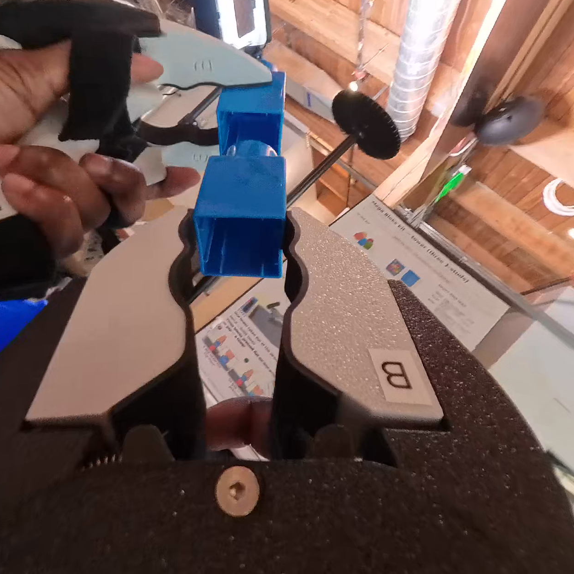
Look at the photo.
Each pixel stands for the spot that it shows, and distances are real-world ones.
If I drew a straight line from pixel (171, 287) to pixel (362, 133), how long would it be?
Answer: 1.87 meters.
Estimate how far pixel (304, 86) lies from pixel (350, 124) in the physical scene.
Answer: 1.99 meters.
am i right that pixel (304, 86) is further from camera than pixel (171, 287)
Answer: Yes.
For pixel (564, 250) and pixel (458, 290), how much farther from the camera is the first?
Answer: 3.31 meters.
